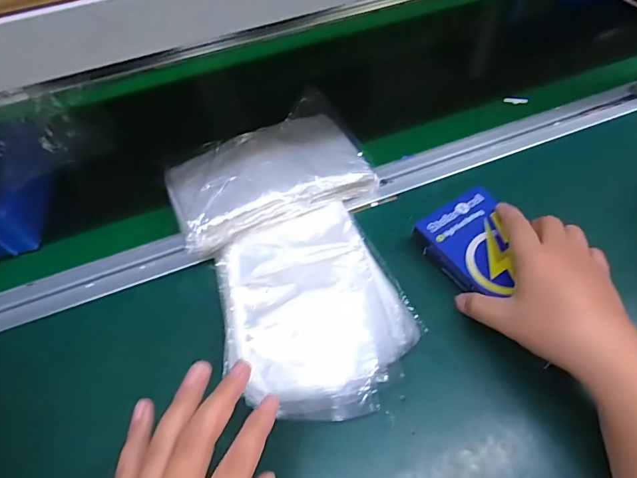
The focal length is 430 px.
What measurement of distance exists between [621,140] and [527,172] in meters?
0.120

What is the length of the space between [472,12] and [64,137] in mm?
635

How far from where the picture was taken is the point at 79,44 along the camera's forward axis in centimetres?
27.8

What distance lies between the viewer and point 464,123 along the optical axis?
49.1 cm

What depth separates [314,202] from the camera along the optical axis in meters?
0.409

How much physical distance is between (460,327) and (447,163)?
0.187 m

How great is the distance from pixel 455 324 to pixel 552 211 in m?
0.183

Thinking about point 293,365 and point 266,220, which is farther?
point 266,220

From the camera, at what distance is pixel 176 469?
229mm

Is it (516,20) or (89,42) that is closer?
(89,42)

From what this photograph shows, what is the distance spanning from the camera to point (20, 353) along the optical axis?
1.213 ft

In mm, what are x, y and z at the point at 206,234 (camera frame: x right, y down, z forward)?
(-94, -4, 380)

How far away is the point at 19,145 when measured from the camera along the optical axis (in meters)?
0.386

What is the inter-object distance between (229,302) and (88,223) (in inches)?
8.26

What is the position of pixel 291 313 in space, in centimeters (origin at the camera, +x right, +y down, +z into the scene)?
(-2.1, 6.0, 34.9)

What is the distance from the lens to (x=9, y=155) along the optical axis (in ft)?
1.250

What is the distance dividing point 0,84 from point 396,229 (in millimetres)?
309

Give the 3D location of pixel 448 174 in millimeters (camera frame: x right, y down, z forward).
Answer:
(136, -68, 441)

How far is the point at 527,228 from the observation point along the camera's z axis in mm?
317

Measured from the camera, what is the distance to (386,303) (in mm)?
347

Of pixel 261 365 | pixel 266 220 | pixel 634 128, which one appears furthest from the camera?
pixel 634 128

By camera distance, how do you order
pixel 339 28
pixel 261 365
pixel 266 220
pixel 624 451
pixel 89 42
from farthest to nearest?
pixel 339 28, pixel 266 220, pixel 261 365, pixel 89 42, pixel 624 451

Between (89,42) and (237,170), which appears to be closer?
(89,42)
